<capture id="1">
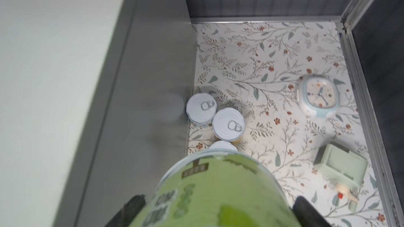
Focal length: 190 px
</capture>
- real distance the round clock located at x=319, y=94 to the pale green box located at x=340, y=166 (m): 0.167
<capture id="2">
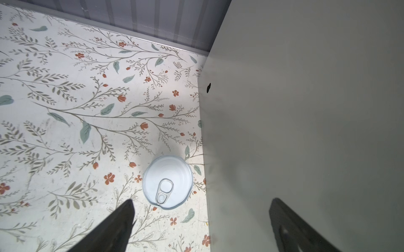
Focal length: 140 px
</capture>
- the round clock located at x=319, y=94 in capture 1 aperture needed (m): 0.101
